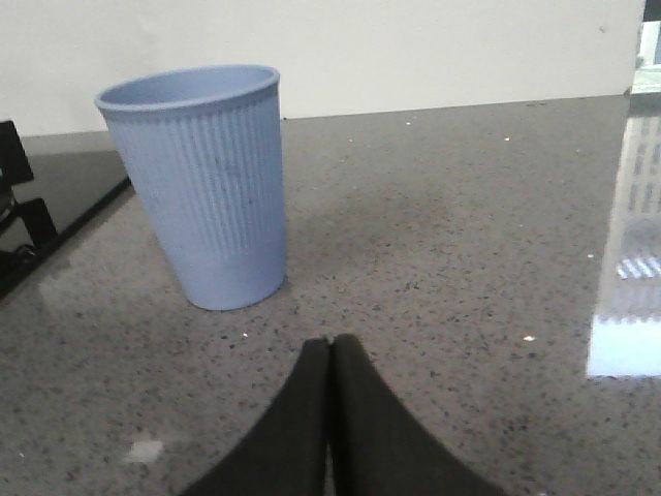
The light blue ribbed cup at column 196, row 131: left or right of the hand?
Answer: left
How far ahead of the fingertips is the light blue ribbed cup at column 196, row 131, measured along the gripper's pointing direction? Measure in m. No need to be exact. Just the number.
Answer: 0.11
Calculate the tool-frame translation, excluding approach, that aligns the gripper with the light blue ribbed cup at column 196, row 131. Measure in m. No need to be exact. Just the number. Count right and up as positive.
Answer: (-0.05, 0.04)
